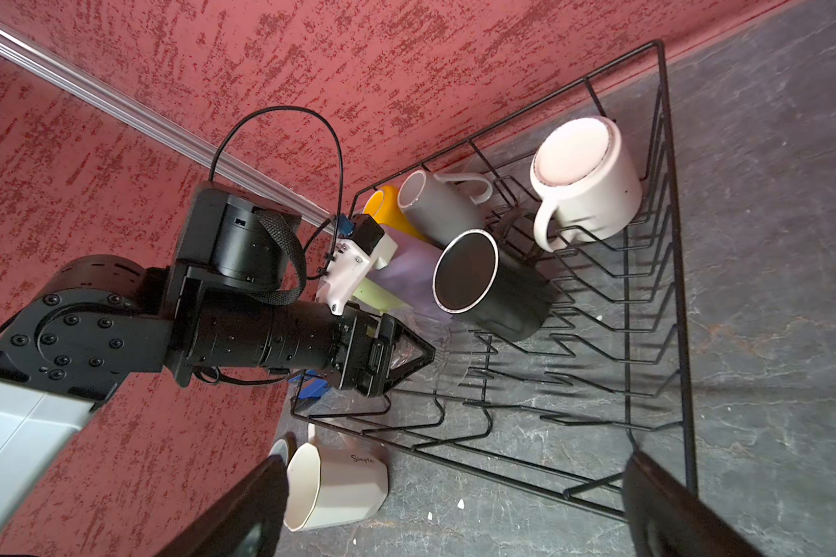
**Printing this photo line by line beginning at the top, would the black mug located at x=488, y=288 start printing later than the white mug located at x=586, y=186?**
yes

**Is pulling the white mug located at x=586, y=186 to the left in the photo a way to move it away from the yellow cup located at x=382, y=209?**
no

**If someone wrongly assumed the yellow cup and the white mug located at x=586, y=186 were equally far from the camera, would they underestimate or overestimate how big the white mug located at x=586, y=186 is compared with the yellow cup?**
overestimate

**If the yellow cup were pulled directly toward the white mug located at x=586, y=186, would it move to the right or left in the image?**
right

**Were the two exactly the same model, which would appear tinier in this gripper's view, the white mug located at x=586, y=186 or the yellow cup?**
the yellow cup

